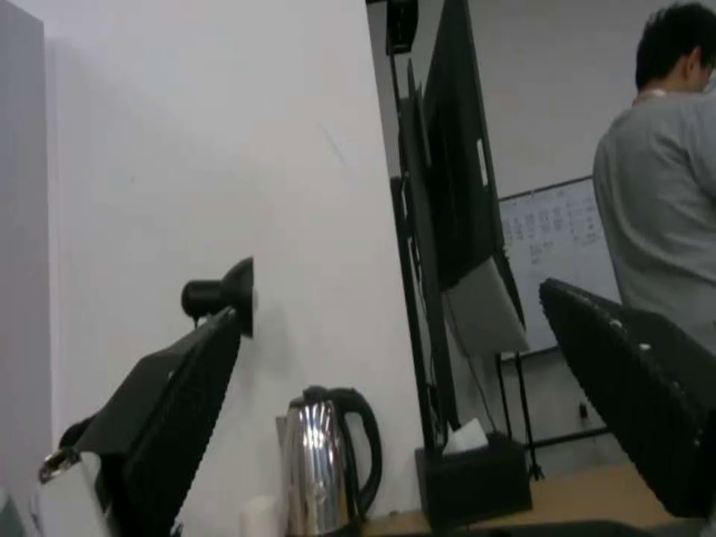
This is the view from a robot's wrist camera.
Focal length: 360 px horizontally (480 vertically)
The image puts the spot at pixel column 695, row 209 at a depth of 101.4 centimeters.
The camera is separated from the spot at pixel column 55, row 369 by 86.3 centimeters.
The spot at pixel column 205, row 478 lies at a distance from the spot at pixel column 55, row 369 of about 42.4 centimeters.
